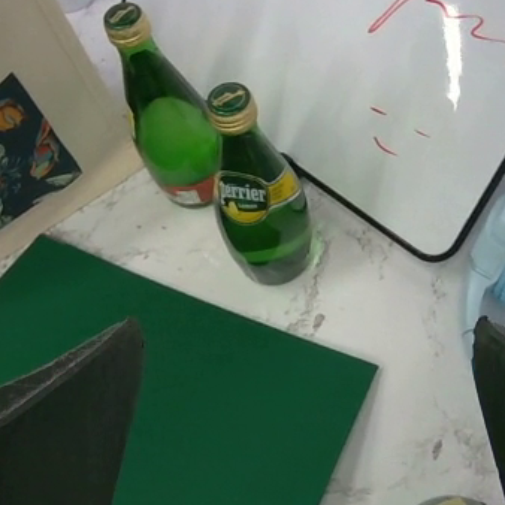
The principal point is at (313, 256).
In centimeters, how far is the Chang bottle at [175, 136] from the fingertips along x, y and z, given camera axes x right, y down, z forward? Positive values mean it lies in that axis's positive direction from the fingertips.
-10.3, -11.1, 29.2
